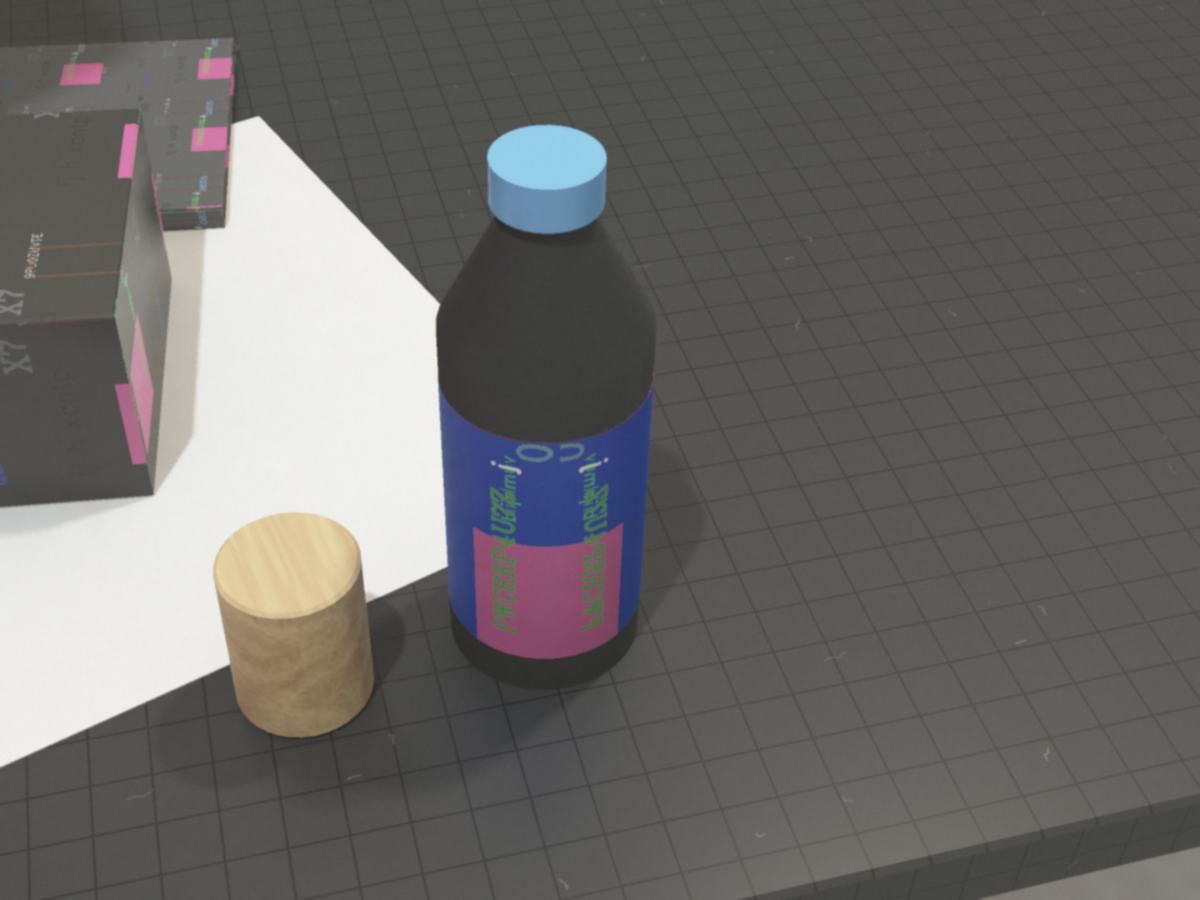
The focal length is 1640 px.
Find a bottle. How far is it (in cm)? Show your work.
Pixel: (545, 422)
Endpoints: (439, 407), (651, 407)
Span in the image = 651 − 439 = 212 px
Real span ≈ 5.9 cm
Depth = focal length × real span ÷ span in the image = 1640 × 5.9 ÷ 212 = 45.6 cm
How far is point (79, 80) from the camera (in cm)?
75.1
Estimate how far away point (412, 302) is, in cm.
65.1
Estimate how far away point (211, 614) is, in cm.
52.7
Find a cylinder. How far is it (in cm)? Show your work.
Pixel: (295, 623)
Endpoints: (281, 513), (306, 736)
Span in the image = √((306 − 281)² + (736 − 513)²) = 224 px
Real span ≈ 6.7 cm
Depth = focal length × real span ÷ span in the image = 1640 × 6.7 ÷ 224 = 49.1 cm
